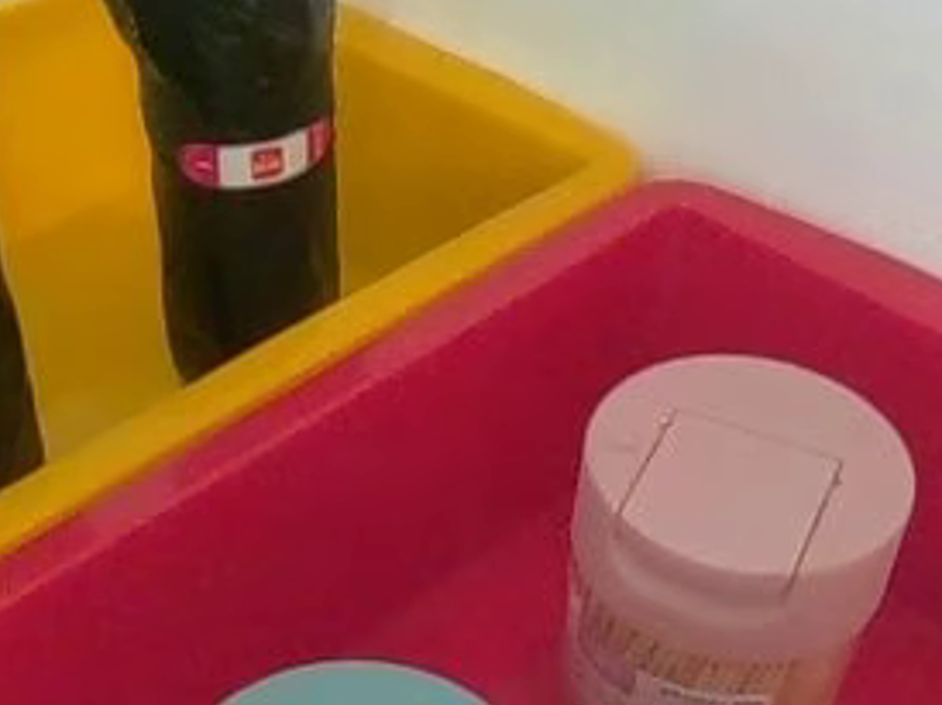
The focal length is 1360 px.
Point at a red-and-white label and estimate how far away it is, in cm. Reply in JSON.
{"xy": [252, 166], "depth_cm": 28.4}
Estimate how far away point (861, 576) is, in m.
0.192
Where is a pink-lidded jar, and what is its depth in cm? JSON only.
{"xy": [744, 483], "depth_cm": 20.0}
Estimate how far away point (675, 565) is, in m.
0.194
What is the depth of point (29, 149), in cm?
38.3
